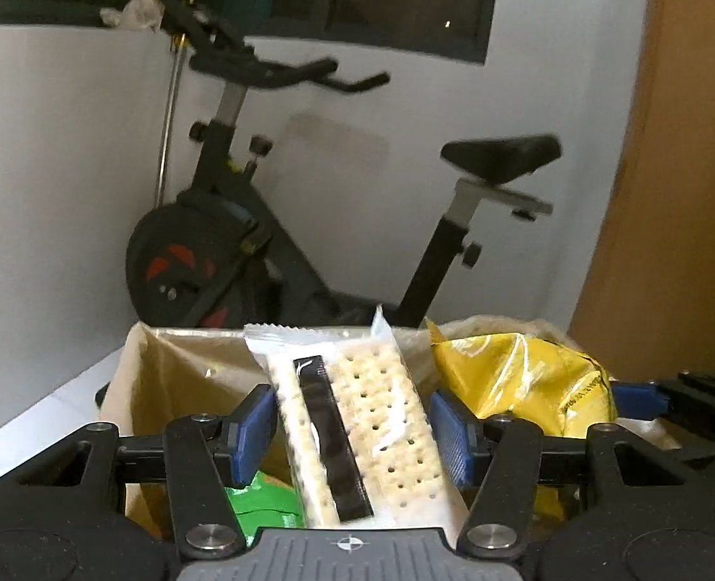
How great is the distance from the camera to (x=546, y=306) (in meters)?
1.15

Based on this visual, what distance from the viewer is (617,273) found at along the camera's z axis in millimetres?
556

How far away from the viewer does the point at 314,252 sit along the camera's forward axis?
134.4cm

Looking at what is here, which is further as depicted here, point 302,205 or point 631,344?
point 302,205

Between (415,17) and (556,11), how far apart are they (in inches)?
14.93

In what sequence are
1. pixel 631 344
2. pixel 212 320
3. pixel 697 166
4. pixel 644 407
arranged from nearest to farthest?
pixel 644 407 → pixel 697 166 → pixel 631 344 → pixel 212 320

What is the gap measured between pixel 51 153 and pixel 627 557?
1.24m

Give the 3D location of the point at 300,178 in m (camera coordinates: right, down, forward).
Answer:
(-0.159, -0.308, 1.284)

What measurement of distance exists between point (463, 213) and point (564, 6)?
0.60 metres

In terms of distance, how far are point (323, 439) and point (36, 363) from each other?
4.153 feet

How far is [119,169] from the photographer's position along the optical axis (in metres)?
1.18

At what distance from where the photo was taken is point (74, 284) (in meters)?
1.13

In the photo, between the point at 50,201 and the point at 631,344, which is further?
the point at 50,201

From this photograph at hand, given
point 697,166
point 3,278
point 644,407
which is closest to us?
point 644,407

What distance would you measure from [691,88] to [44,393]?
1546 mm

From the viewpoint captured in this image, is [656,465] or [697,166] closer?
[656,465]

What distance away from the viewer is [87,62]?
0.96 meters

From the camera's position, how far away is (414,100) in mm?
1108

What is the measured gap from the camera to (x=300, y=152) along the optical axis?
1255mm

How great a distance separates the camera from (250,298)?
113.7cm

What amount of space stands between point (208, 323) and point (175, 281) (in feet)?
0.46

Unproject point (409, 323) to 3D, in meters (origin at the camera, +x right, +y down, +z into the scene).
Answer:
(0.114, 0.073, 1.043)

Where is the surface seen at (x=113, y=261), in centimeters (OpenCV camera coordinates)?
(-70.7, -8.0, 125.0)
